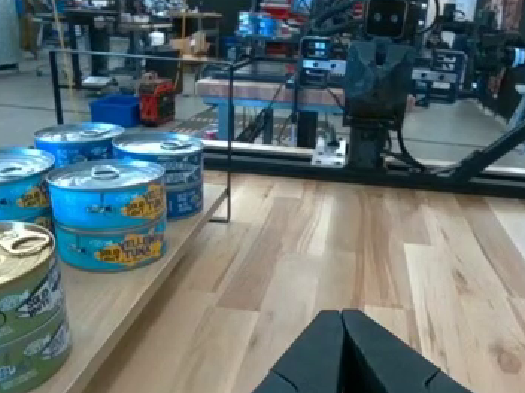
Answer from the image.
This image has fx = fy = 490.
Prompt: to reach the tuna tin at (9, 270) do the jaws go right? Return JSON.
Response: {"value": false}

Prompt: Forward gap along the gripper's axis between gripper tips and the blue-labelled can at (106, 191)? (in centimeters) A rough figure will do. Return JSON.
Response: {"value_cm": 23}

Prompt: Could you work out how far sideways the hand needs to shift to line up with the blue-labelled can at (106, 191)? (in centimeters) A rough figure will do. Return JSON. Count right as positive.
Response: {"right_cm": -15}

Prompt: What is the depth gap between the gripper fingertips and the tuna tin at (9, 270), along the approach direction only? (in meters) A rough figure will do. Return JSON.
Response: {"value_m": 0.12}

